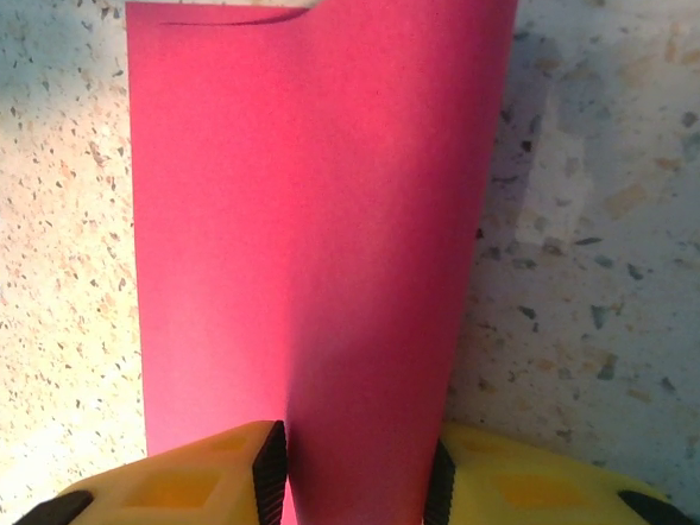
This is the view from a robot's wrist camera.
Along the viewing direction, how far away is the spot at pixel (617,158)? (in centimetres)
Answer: 6.5 centimetres
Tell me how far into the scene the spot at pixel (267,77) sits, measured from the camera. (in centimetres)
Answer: 8.0 centimetres
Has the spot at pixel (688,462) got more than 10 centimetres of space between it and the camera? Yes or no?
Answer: no
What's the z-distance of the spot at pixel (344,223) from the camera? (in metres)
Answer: 0.060 metres
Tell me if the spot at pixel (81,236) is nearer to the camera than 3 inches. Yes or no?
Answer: no
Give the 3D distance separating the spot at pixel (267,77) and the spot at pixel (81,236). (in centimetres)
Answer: 8.7 centimetres
